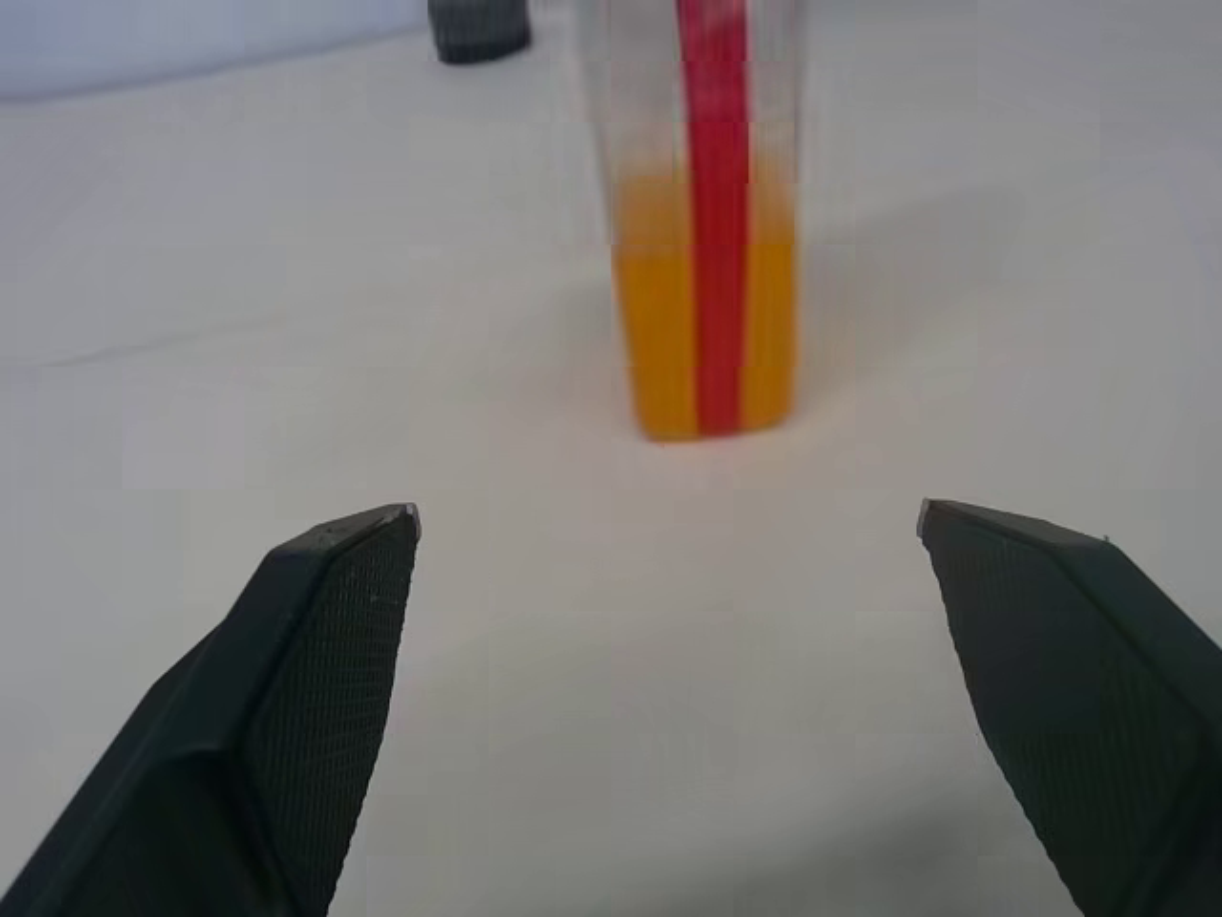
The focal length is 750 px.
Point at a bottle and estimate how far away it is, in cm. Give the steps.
Location: (472, 29)
Endpoints: (434, 32), (529, 32)
Size in pixels = 529 - 434 = 95 px
Actual size ≈ 6.0 cm
Depth = focal length * actual size / size in pixels = 750 * 6.0 / 95 = 47.4 cm
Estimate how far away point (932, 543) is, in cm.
10.1
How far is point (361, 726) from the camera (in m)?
0.08
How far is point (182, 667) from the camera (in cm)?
6.4
